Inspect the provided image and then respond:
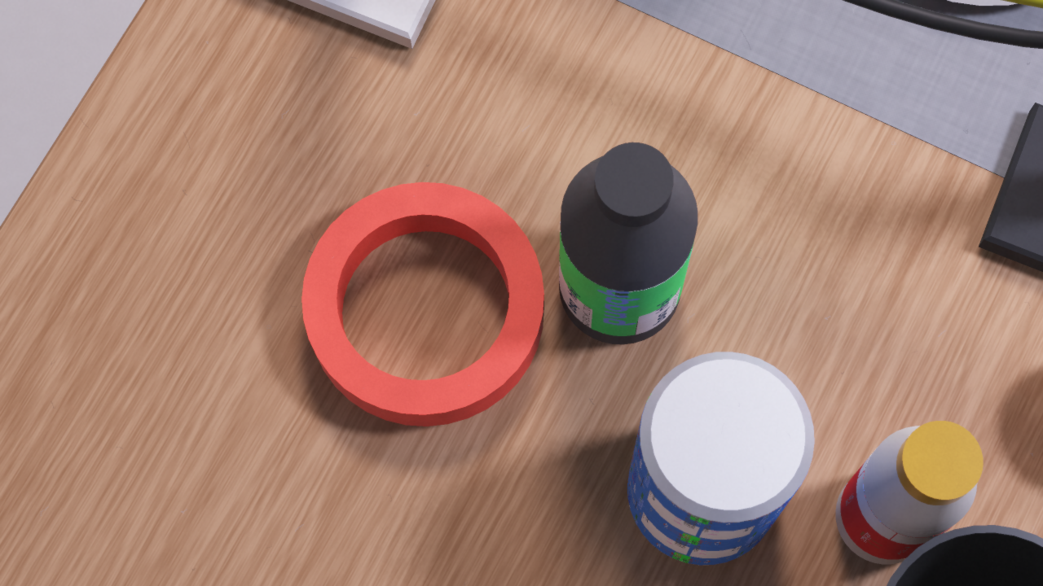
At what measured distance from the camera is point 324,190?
34.05 inches

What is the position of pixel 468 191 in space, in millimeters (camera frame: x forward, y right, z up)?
(838, -23, 45)

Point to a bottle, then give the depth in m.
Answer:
(625,243), 0.732 m

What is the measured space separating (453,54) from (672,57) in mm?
103

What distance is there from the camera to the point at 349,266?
2.760 feet

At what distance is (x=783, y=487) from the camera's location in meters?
0.700

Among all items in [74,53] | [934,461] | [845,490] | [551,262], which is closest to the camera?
[934,461]

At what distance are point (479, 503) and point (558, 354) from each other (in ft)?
0.249

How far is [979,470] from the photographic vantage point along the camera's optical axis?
27.44 inches

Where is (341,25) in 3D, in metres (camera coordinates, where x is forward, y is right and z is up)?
(0.888, -0.085, 0.127)

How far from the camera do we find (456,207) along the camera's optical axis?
2.744 ft

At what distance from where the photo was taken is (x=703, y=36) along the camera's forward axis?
0.883 m

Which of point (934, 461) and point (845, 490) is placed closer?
point (934, 461)

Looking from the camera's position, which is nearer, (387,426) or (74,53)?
(387,426)

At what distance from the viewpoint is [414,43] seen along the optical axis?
2.890ft

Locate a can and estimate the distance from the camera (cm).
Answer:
[718, 456], 70.4 cm

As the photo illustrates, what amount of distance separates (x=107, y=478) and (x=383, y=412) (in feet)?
0.415

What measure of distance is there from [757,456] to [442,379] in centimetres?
16.7

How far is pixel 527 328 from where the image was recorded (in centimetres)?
82.0
